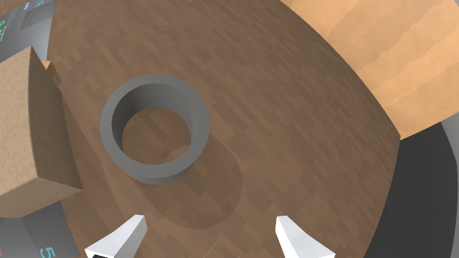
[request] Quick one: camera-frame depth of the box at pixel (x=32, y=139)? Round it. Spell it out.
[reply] Nine centimetres
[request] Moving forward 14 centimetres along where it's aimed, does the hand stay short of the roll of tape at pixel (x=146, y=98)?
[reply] No
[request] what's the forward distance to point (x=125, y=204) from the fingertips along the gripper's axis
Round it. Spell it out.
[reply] Four centimetres
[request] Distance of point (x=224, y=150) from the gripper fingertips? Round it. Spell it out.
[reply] Eleven centimetres
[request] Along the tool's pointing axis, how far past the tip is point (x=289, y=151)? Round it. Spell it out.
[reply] Twelve centimetres
